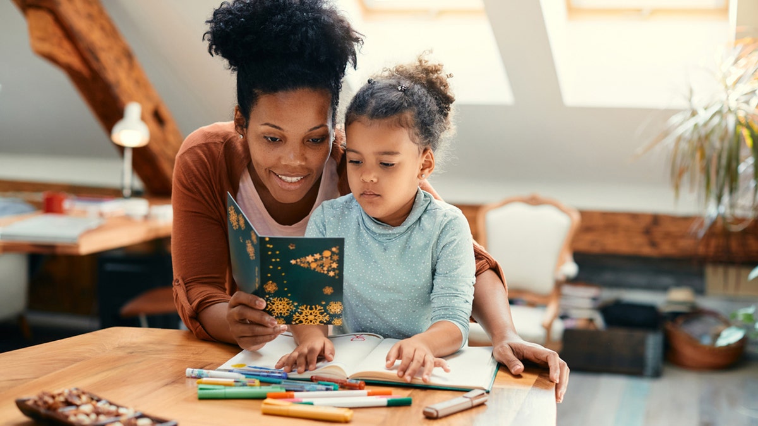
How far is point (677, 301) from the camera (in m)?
4.117
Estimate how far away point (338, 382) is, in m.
1.111
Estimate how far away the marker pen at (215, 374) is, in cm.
114.4
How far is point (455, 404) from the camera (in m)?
1.029
